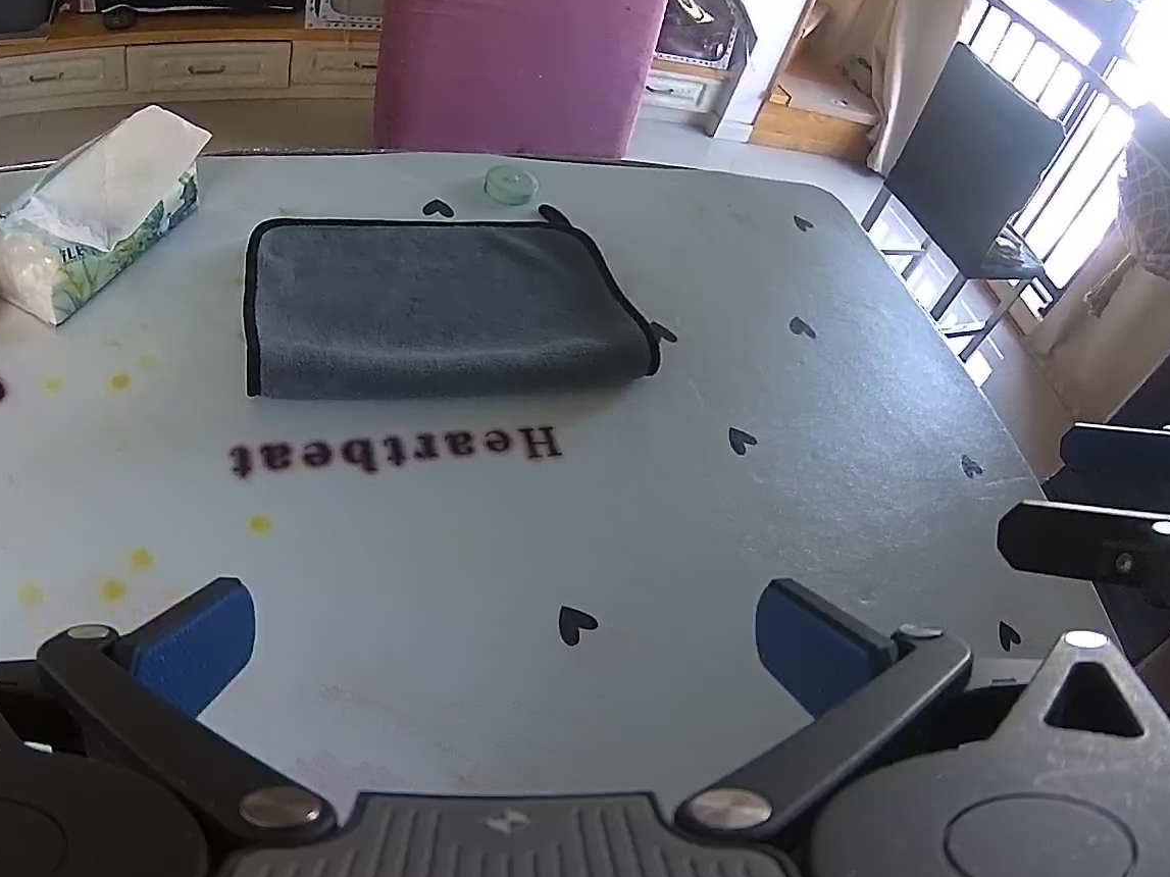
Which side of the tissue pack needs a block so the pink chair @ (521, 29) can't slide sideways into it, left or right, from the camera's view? right
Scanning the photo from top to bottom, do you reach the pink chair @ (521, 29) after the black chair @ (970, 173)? no
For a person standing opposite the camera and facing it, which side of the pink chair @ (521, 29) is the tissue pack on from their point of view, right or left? right
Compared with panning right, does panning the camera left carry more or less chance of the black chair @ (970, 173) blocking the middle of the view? less
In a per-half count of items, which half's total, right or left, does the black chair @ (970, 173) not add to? left
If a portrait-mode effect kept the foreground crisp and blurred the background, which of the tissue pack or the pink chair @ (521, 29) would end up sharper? the tissue pack
